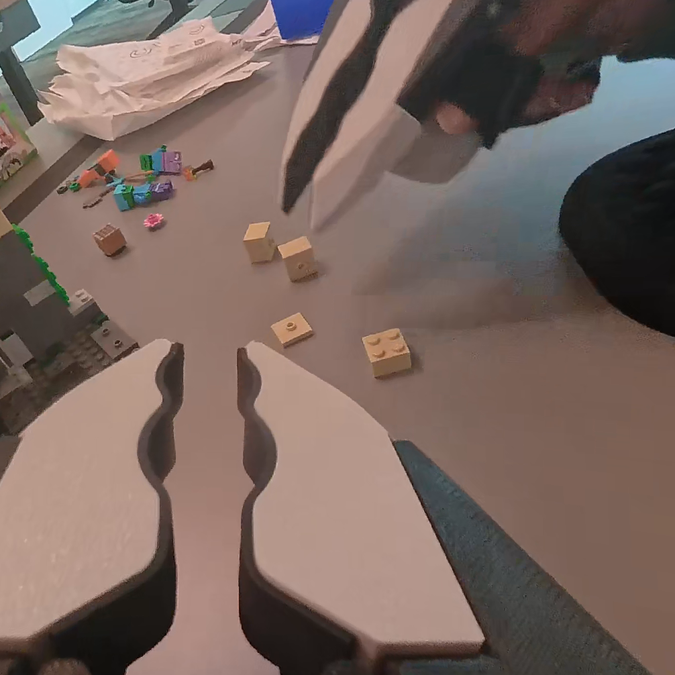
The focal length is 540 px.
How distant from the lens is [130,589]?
0.201ft

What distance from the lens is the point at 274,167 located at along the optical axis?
0.41 metres

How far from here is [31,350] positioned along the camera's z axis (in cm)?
28.0

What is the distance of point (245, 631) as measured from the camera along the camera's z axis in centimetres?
7.2

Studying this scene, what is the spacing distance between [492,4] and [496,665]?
0.656 feet

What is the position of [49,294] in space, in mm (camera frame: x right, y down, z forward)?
(-163, -24, 278)

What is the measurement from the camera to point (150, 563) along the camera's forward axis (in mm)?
65

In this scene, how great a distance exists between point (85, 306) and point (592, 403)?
0.25m

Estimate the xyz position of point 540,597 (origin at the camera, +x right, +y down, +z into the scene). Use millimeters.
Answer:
(24, 34, 74)

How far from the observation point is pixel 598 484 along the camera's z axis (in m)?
0.19

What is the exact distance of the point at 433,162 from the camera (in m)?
0.24

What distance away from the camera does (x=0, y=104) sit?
52.7cm

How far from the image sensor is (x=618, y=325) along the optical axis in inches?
9.44

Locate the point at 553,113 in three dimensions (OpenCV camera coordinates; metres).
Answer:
(0.083, -0.091, 0.263)
